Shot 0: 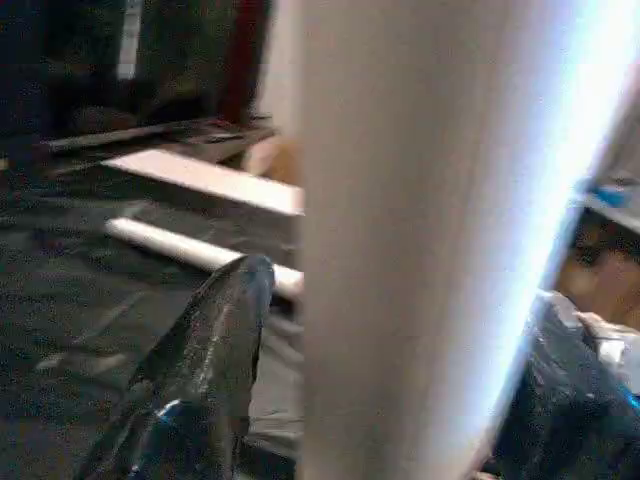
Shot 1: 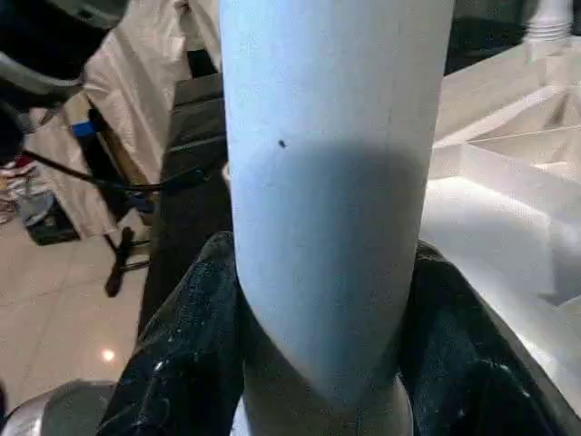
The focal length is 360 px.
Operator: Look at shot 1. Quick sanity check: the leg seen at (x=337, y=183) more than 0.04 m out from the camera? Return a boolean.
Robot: true
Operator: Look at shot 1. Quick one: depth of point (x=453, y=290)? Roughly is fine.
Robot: 0.08 m.
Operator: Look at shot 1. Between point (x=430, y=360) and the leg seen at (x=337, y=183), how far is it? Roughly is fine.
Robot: It comes to 0.04 m.
